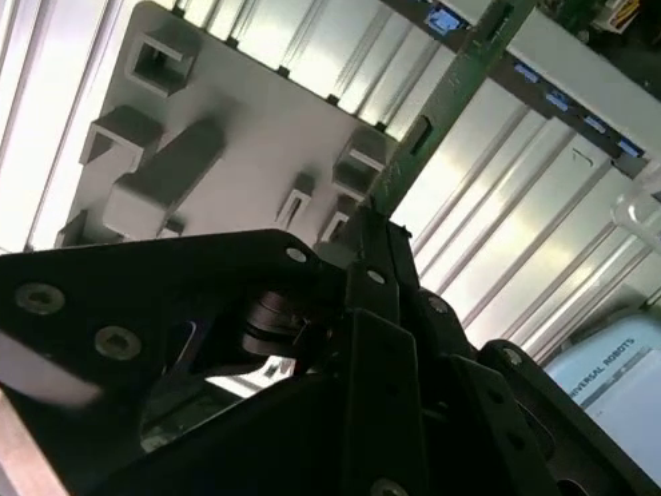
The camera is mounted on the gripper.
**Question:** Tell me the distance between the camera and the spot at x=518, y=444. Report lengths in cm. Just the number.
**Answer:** 8.4

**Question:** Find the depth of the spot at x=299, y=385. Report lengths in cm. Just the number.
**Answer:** 8.6

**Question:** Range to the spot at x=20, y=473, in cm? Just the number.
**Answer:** 7.1

